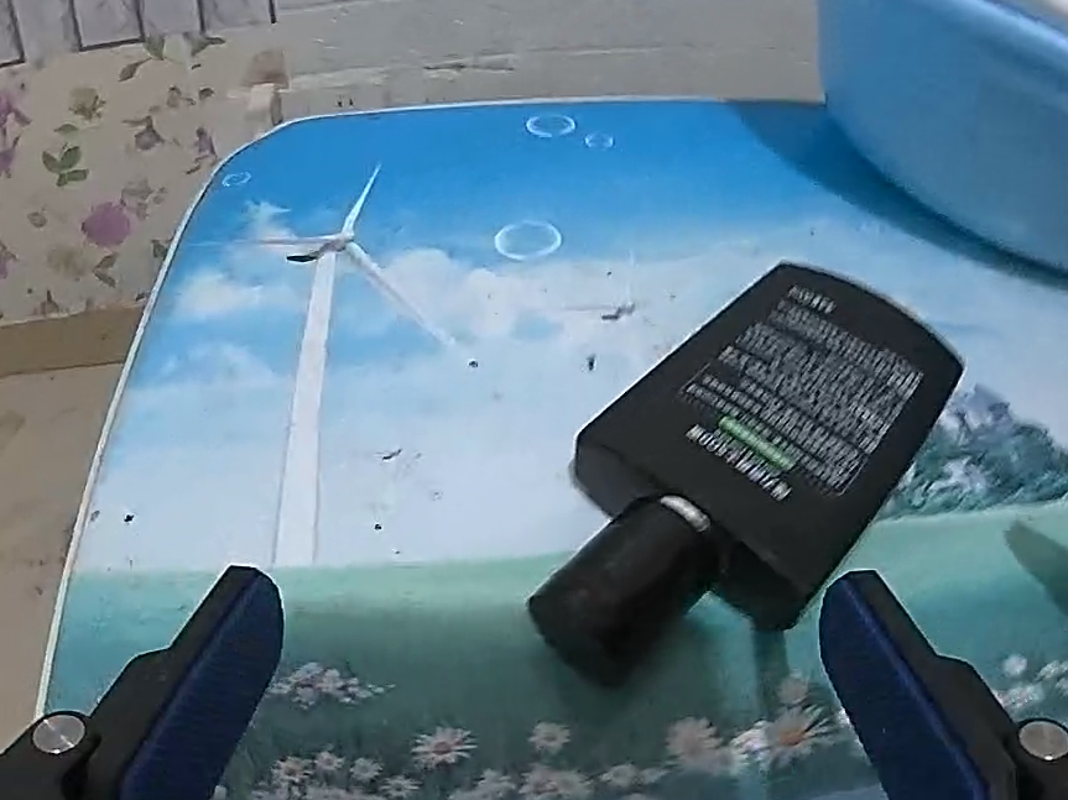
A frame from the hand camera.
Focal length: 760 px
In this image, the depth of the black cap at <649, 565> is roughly 13.1 centimetres.
